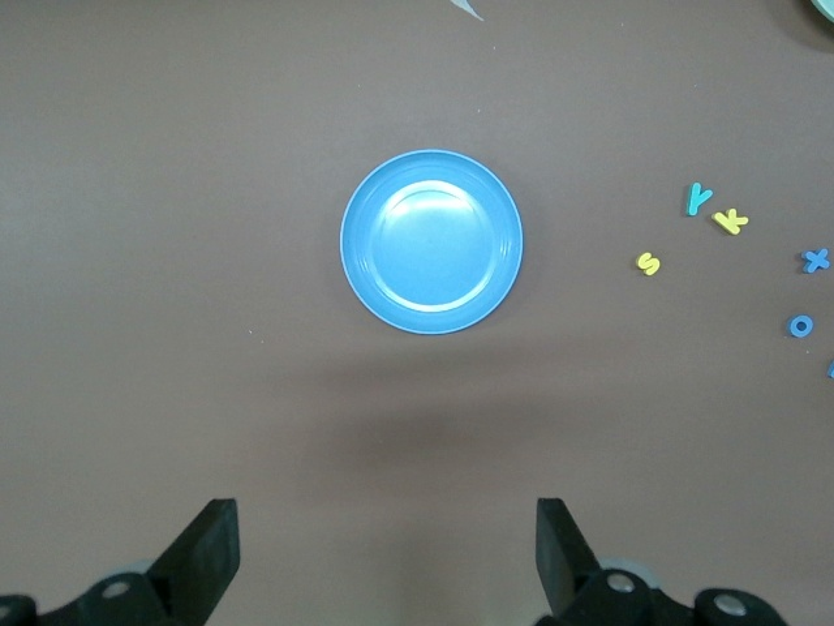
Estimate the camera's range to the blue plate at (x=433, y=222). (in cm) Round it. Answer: 56
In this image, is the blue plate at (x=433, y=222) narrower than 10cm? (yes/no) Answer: No.
